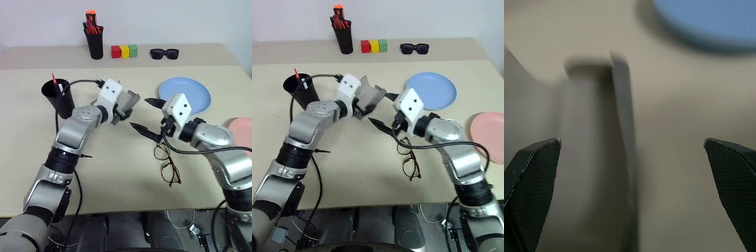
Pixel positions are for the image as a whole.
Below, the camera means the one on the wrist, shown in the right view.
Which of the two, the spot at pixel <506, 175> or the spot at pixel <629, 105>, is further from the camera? the spot at pixel <629, 105>
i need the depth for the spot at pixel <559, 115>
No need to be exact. 18 cm
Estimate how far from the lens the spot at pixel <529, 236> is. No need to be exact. 6 cm
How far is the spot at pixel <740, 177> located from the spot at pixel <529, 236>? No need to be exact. 8 cm
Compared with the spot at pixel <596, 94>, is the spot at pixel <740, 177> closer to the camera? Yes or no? yes
